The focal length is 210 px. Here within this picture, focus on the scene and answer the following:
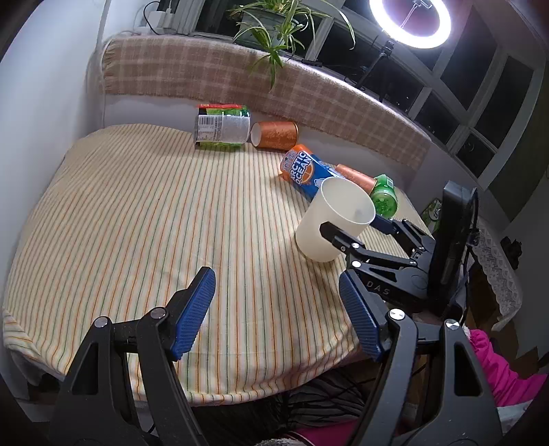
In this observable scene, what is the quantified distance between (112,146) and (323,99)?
1.435ft

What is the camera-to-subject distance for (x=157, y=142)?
328mm

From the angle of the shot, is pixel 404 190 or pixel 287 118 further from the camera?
pixel 404 190

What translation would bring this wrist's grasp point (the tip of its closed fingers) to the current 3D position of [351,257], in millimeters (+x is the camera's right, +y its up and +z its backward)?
(68, -1, -47)

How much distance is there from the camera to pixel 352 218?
0.268 m

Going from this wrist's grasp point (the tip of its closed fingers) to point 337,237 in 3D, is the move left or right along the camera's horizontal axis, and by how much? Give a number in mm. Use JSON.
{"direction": "right", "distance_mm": 61}

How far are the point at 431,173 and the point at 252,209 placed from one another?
2.351 feet

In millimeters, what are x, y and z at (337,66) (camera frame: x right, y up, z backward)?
(364, 880, -959)

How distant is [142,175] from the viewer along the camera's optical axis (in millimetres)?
265

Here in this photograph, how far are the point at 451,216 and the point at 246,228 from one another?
22.8cm

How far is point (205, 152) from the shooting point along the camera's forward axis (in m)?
0.352

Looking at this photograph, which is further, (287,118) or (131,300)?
(287,118)

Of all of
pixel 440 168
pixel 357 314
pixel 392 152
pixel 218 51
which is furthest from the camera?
pixel 440 168

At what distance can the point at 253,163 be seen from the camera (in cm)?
38.0

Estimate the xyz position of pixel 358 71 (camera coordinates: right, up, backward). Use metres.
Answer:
(0.508, 0.886, -0.987)

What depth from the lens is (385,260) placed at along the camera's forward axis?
165 mm

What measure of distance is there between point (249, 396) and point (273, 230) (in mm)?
209

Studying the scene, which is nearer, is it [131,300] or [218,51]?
[131,300]

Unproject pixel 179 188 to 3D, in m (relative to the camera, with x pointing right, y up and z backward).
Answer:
(-0.135, 0.041, -0.276)

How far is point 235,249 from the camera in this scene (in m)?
0.245

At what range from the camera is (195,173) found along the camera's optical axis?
0.308m

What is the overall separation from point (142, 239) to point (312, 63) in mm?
669

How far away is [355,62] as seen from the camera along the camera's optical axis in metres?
0.941

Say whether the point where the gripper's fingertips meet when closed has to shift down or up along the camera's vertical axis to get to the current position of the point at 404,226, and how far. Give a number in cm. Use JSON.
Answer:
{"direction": "up", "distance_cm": 2.4}

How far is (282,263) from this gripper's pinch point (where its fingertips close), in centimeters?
12.6

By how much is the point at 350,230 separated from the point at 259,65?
35.2cm

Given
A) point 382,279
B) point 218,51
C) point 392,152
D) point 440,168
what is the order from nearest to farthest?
point 382,279 → point 218,51 → point 392,152 → point 440,168
